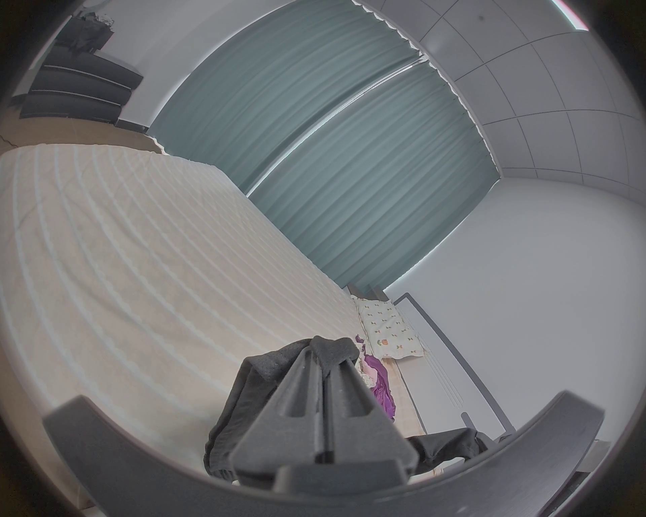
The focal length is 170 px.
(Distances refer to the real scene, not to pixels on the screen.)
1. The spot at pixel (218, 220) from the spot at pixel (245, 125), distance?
4.2 ft
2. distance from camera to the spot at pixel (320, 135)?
4.6 ft
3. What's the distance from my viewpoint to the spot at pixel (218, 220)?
2.3 ft
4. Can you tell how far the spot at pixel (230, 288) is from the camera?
1.7 ft
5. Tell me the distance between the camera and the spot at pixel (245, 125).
4.3 ft
